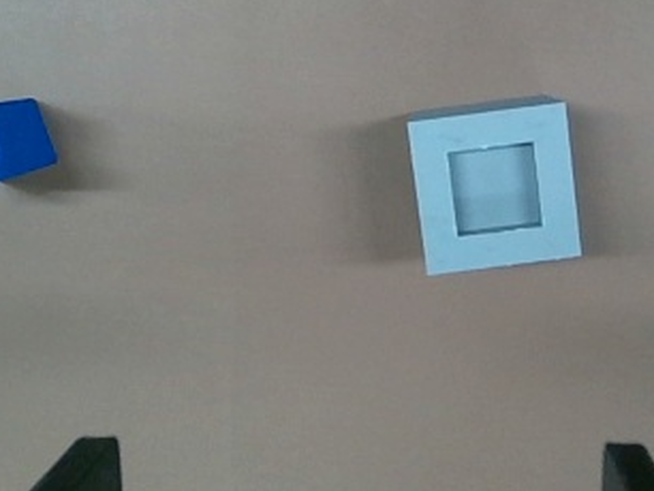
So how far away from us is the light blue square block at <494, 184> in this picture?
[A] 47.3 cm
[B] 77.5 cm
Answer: [A]
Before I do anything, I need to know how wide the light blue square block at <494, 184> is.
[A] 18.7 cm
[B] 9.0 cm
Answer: [B]
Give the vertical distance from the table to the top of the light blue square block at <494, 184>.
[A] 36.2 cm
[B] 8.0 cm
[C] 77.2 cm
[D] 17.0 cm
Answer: [B]
